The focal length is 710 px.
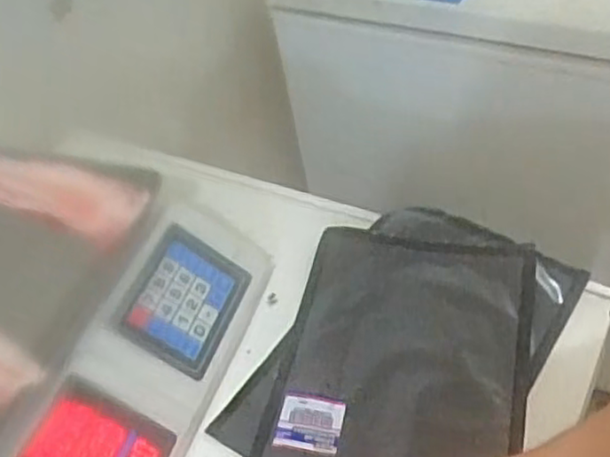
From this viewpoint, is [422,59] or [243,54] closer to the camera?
[422,59]

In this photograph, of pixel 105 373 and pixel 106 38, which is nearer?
pixel 105 373

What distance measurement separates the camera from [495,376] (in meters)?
0.579

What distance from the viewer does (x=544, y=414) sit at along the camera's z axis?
55.6 cm

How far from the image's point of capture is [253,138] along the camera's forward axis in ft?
4.205

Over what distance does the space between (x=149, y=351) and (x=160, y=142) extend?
2.329 feet

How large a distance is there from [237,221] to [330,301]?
0.146 m

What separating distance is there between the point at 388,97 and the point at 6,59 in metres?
0.610

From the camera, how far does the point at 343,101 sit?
3.936 feet

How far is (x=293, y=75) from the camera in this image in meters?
1.194

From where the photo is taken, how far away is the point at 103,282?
0.596 metres

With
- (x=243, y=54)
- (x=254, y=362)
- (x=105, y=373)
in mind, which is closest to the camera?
(x=105, y=373)

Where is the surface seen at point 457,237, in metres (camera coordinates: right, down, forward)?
(0.143, 0.009, 0.661)

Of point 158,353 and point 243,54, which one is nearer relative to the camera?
point 158,353

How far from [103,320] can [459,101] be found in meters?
0.693

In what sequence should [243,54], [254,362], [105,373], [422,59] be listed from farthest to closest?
[243,54] → [422,59] → [254,362] → [105,373]

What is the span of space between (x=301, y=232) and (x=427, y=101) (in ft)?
1.616

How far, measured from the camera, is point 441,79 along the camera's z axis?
1.055 metres

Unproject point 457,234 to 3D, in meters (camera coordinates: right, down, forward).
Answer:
(0.144, 0.005, 0.662)

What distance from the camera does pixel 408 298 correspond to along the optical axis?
645mm

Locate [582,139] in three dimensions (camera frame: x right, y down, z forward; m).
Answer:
(0.419, -0.134, 1.057)

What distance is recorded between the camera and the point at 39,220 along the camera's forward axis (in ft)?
2.087

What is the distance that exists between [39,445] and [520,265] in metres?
0.420
